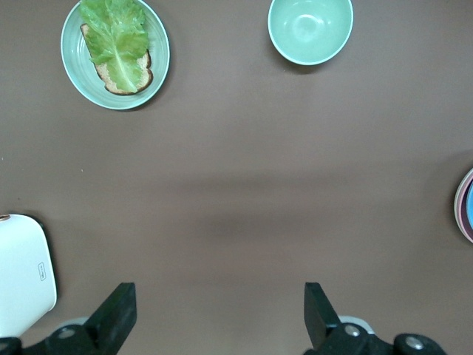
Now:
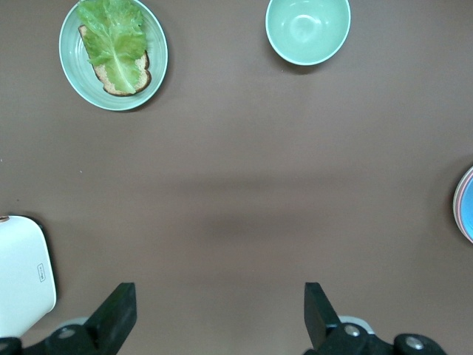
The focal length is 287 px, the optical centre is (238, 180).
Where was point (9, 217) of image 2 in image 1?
[10, 215]
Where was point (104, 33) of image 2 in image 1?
[106, 32]
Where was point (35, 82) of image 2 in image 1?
[36, 80]
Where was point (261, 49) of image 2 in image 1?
[264, 48]
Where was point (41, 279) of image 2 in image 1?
[42, 278]
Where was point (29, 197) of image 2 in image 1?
[29, 196]
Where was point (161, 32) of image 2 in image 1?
[163, 31]
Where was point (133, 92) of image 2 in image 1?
[135, 91]
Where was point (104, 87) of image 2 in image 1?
[106, 86]
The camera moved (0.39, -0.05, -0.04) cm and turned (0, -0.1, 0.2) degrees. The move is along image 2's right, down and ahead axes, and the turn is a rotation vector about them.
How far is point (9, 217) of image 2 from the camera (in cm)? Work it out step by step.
Same point in image 1: (10, 215)
Lens distortion: small
Without the rotation = (10, 215) rotated by (0, 0.1, -0.2) degrees = (11, 216)
Shift in x = 11 - 9 = 2 px, too small to triangulate
Estimated depth: about 59.2 cm
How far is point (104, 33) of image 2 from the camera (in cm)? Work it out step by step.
Same point in image 1: (106, 32)
Lens distortion: small
Without the rotation = (106, 32) rotated by (0, 0.1, -0.2) degrees = (106, 33)
Shift in x = 106 - 104 = 2 px, too small to triangulate
Estimated depth: about 49.2 cm
